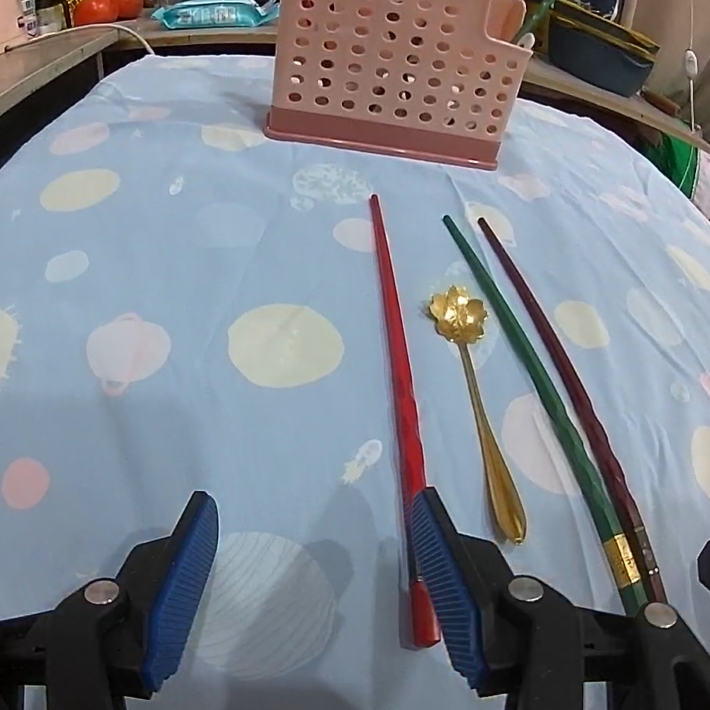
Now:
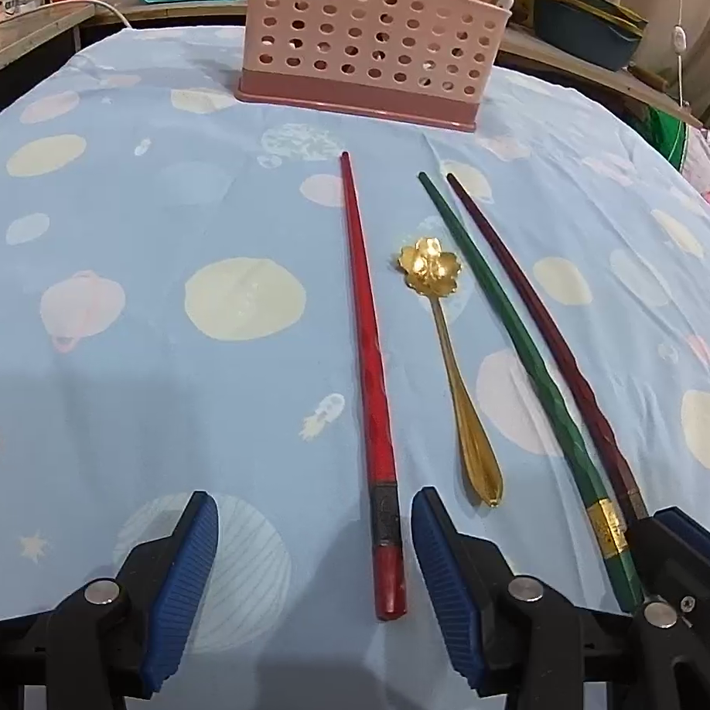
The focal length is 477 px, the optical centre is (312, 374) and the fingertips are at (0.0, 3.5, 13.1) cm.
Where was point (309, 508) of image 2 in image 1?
[350, 548]
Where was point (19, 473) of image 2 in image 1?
[72, 512]
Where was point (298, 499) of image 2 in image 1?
[339, 539]
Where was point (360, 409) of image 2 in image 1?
[397, 454]
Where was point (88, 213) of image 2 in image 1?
[127, 254]
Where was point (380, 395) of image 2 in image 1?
[414, 441]
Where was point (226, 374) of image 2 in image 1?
[271, 420]
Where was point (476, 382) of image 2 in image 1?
[501, 427]
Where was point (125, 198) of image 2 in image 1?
[163, 239]
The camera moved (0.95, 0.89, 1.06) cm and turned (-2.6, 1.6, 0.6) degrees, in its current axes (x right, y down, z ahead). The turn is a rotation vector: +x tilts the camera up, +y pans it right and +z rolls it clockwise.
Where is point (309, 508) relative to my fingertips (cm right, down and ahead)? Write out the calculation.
In image 1: (350, 548)
Lens distortion: too large to triangulate
Estimated depth ~ 13.4 cm
Right of the camera = (x - centre x) * depth / focal length = (309 - 312) * 13.4 / 477 = -0.1 cm
Down from the camera = (y - centre y) * depth / focal length = (508 - 374) * 13.4 / 477 = 3.8 cm
Offset = (right, down, depth) - fingertips = (-0.1, 3.8, 13.4) - (0.0, 3.5, 13.1) = (-0.1, 0.3, 0.3) cm
Is that point where the fingertips would close? yes
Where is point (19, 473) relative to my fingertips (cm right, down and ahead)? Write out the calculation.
In image 1: (72, 512)
Lens distortion: too large to triangulate
Estimated depth ~ 12.6 cm
Right of the camera ~ -9.1 cm
Down from the camera ~ 3.1 cm
Offset = (right, down, depth) - fingertips = (-9.1, 3.1, 12.6) - (0.0, 3.5, 13.1) = (-9.1, -0.4, -0.5) cm
Is that point where the fingertips would close? no
